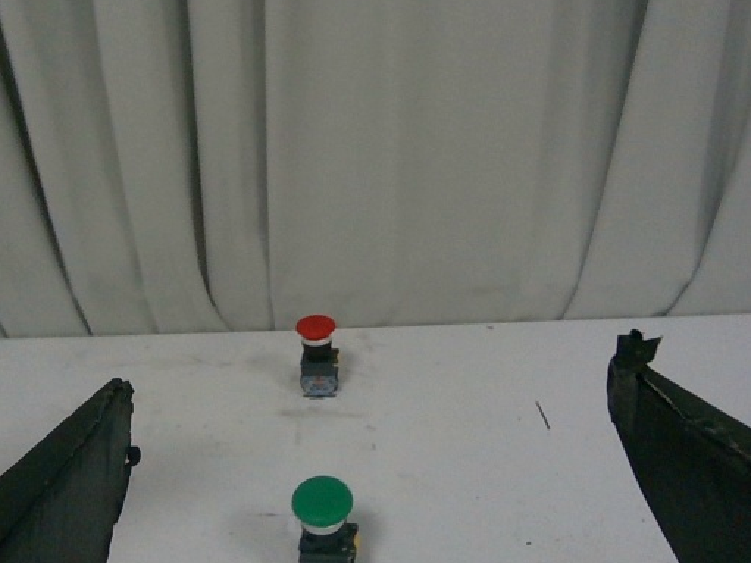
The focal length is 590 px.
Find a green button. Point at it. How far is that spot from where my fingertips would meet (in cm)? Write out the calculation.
Where the fingertips would meet: pixel (346, 381), depth ~ 10.0 cm
Green button: pixel (321, 499), depth ~ 35.5 cm
Forward = object depth - fingertip depth = 35.5 - 10.0 = 25.5 cm
Right of the fingertips ~ 0.4 cm
Down from the fingertips ~ 12.9 cm
Total distance = sqrt(forward**2 + right**2 + down**2) = sqrt(25.5**2 + 0.4**2 + 12.9**2) = 28.6 cm
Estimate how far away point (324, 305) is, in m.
0.666
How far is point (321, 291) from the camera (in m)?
0.656
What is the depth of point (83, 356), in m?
0.669
